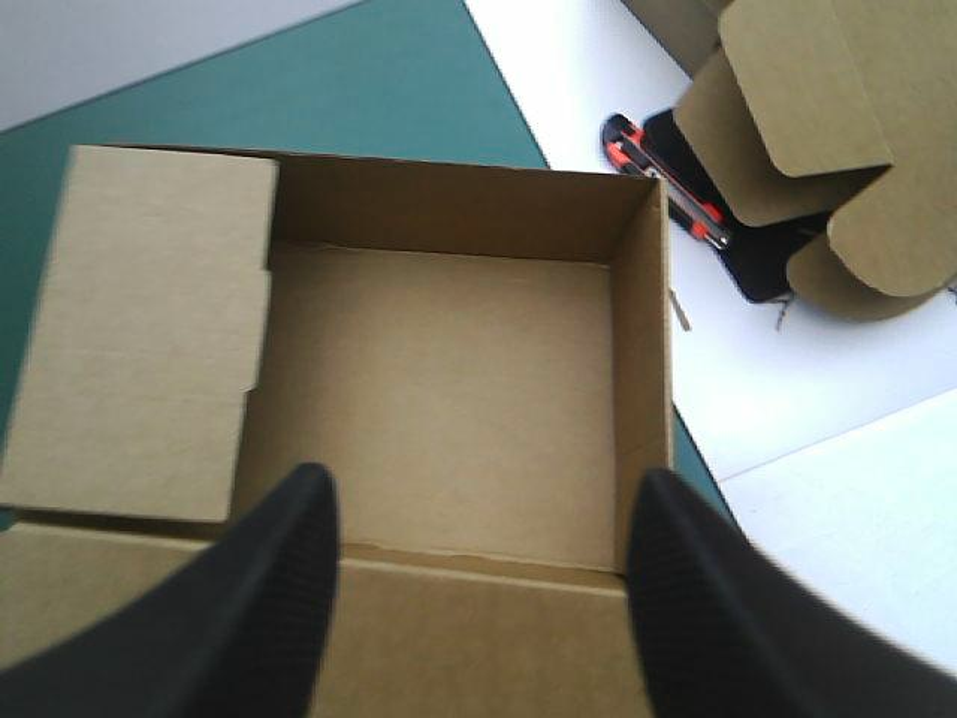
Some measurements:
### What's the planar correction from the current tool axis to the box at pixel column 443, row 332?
Left: 22 millimetres, then down: 84 millimetres.

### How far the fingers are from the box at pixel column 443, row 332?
311 millimetres.

